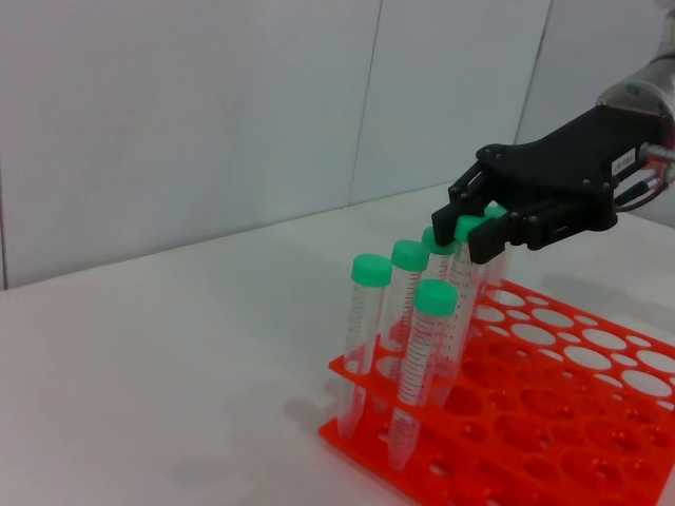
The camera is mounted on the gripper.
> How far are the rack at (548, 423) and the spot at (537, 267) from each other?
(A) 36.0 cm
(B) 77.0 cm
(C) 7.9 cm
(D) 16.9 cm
A
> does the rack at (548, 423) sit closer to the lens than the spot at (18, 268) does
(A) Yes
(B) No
A
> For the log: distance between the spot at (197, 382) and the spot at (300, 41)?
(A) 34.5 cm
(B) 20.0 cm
A
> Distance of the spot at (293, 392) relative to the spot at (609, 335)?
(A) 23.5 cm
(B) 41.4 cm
A
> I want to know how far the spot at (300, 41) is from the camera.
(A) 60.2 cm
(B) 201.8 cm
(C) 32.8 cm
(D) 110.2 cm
A
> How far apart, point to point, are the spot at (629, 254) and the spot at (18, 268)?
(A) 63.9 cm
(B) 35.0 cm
A
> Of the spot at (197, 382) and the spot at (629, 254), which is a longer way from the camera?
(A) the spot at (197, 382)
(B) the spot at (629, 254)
B
